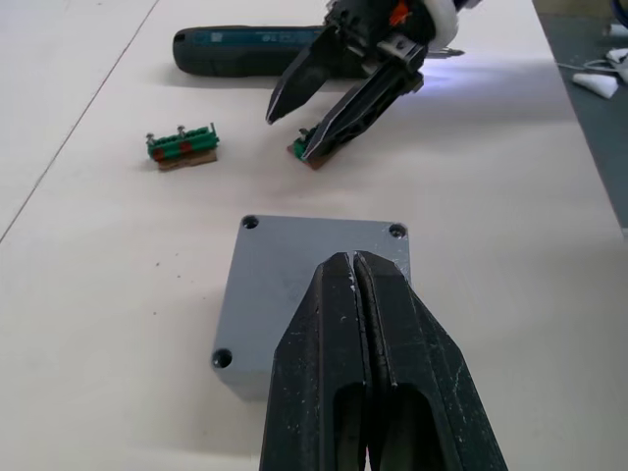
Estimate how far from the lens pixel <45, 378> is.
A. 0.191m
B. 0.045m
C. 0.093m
A

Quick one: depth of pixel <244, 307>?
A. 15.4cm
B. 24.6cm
A

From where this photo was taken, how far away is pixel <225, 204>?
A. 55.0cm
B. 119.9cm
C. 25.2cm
C

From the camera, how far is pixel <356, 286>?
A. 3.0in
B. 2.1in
A

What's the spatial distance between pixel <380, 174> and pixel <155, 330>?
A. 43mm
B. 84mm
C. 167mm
C

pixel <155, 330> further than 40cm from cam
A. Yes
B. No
B

